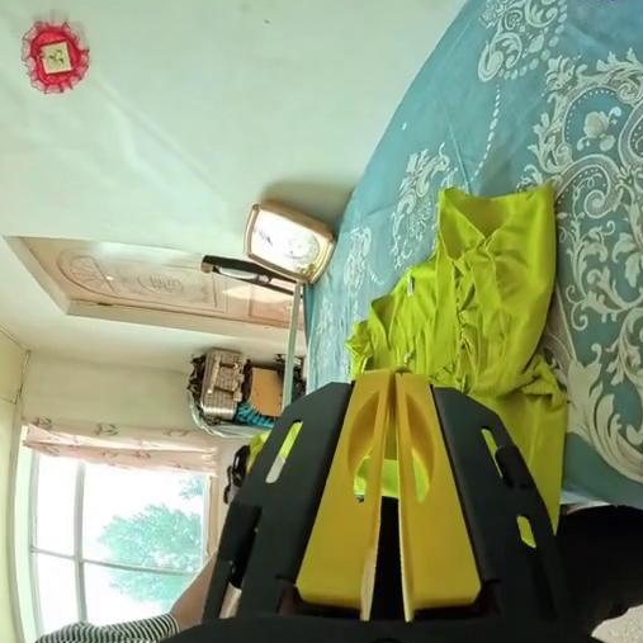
How far do you reckon the spot at pixel (545, 180) is from the spot at pixel (149, 461) (meters)? Just about 4.52 m.
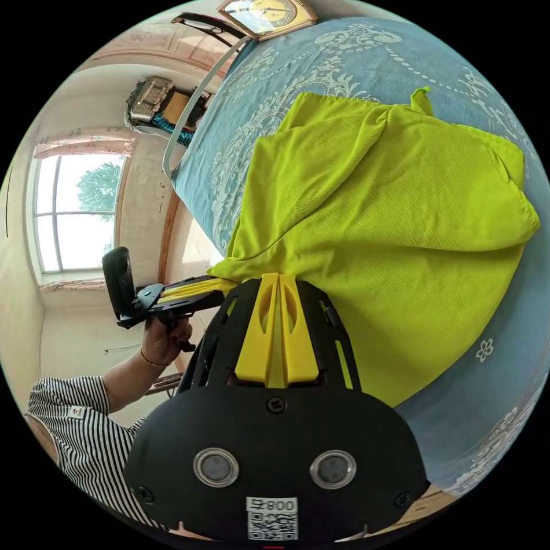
How far do you reckon the spot at pixel (209, 188) is from the spot at pixel (331, 226) (meters)? Just about 0.45 m.
